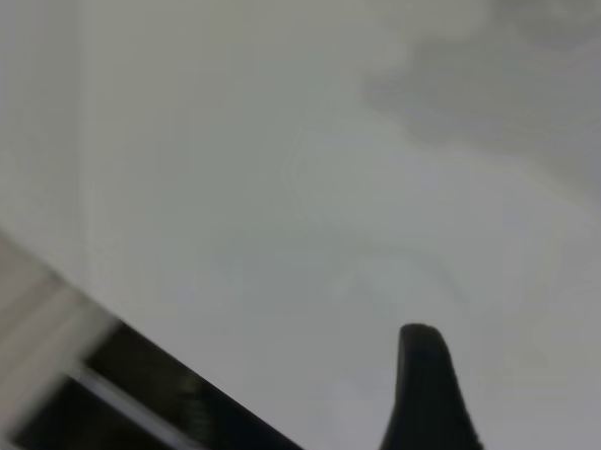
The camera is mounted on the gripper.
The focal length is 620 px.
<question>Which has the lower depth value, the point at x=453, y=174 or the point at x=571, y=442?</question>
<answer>point at x=453, y=174</answer>
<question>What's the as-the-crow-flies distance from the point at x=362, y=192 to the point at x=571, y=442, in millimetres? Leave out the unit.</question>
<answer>233</answer>
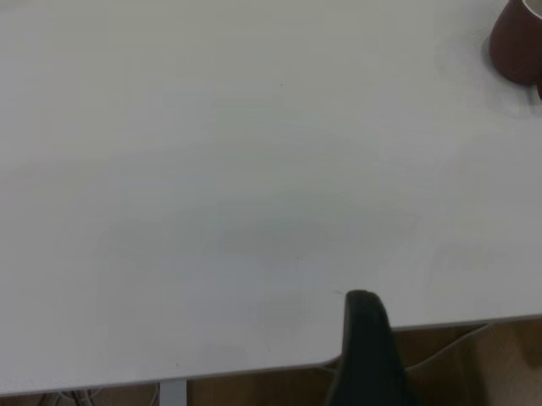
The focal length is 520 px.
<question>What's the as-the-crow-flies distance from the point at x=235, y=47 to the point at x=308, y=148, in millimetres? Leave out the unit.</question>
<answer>155</answer>
